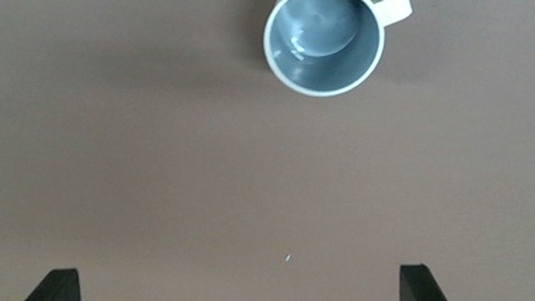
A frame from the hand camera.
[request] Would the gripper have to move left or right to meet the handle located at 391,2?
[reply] I'd say right.
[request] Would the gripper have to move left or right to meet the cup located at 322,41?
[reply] I'd say right.
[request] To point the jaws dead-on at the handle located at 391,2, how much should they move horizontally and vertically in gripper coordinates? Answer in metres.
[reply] Move the gripper 0.094 metres to the right and 0.087 metres up.
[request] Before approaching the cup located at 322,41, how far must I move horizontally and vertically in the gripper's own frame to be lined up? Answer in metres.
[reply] The sideways and vertical offset from the gripper's axis to the cup located at 322,41 is 0.053 metres to the right and 0.055 metres up.
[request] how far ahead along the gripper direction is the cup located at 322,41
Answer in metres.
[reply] 0.320 metres.
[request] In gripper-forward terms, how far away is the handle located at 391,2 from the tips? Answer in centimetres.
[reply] 23.3 centimetres ahead.
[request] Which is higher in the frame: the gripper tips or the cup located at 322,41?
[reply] In the frame, the cup located at 322,41 appears higher than the gripper tips.
